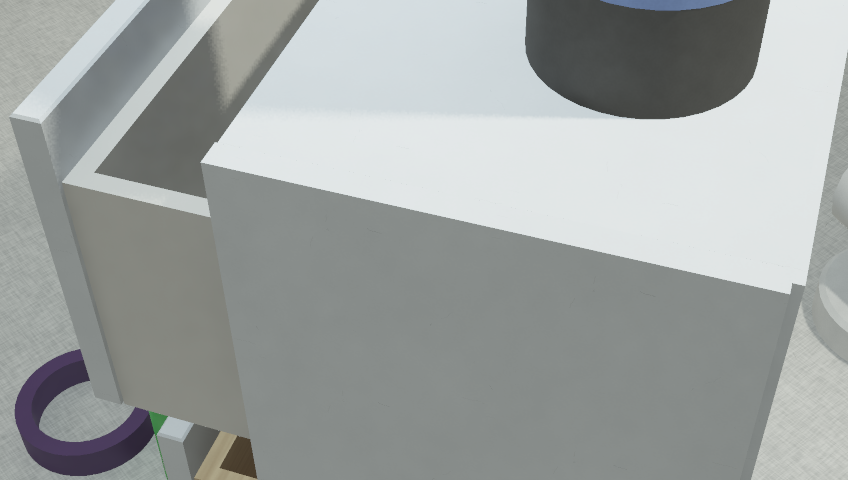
Check: pixel (85, 385) nearer than 80 inches to camera?
yep
Distance of pixel (41, 376) relative to pixel (494, 144) (inches)?
25.1 inches
From where this photo was taken, how far away is pixel (536, 194) (inches)?
14.5 inches
